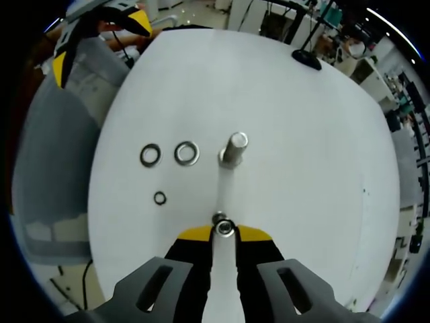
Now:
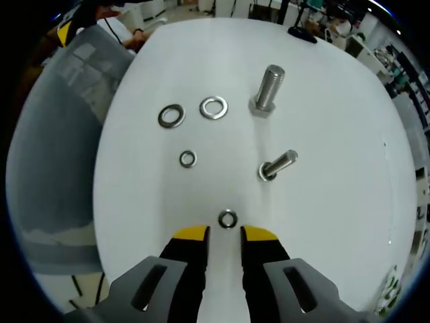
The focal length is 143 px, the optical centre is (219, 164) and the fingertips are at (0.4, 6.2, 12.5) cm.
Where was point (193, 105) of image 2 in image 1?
[169, 148]
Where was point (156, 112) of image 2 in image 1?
[139, 148]
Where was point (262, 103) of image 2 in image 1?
[228, 160]
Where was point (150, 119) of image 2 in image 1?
[134, 153]
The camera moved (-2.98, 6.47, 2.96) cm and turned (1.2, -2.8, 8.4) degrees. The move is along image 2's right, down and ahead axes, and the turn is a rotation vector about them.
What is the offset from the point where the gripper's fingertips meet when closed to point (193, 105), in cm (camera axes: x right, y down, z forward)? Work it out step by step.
In image 1: (169, 148)
Lens distortion: too large to triangulate
Estimated depth ≈ 16.8 cm
Right of the camera ≈ -3.3 cm
Down from the camera ≈ -7.5 cm
From the fingertips = (right, down, depth) - fingertips = (-3.3, -7.5, 16.8) - (0.4, 6.2, 12.5) = (-3.7, -13.7, 4.3) cm
Between the fingers? no
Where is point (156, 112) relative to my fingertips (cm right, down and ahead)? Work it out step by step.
In image 1: (139, 148)
Lens distortion: too large to triangulate
Estimated depth ≈ 16.7 cm
Right of the camera ≈ -8.3 cm
Down from the camera ≈ -6.9 cm
From the fingertips = (right, down, depth) - fingertips = (-8.3, -6.9, 16.7) - (0.4, 6.2, 12.5) = (-8.7, -13.1, 4.2) cm
Between the fingers? no
